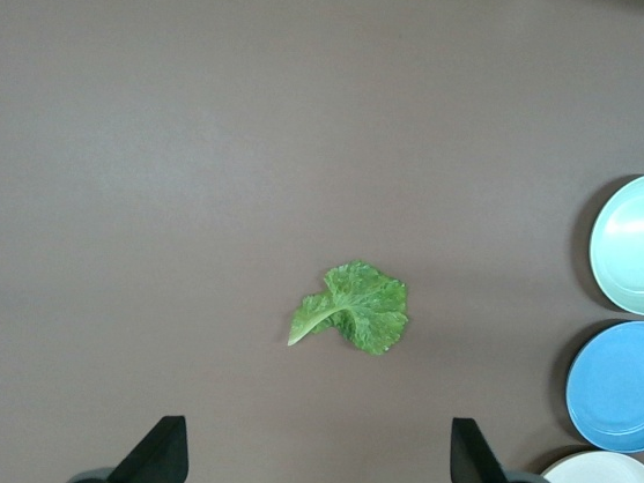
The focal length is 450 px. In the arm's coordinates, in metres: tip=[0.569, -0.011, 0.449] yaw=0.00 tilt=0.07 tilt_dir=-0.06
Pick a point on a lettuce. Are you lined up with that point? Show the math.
Lettuce: pixel (362, 303)
Where the gripper would land: (317, 289)
Offset right in the image ≈ 0.059 m
Offset up in the image ≈ -0.019 m
Image right, in the arm's axes = (cos(yaw), sin(yaw)) = (cos(0.00), sin(0.00)) = (1.000, 0.000)
Image up, in the arm's axes = (-sin(yaw), cos(yaw)) = (0.000, 1.000)
Move = offset right × image right + offset up × image up = 0.059 × (1.000, 0.000) + (-0.019) × (0.000, 1.000) = (0.059, -0.019) m
New position = tip + move = (0.569, -0.011) + (0.059, -0.019) = (0.628, -0.030) m
Distance to move = √(0.059² + (-0.019)²) = 0.062 m
Lined up (within 0.02 m)? 0.062 ≥ 0.02, so no
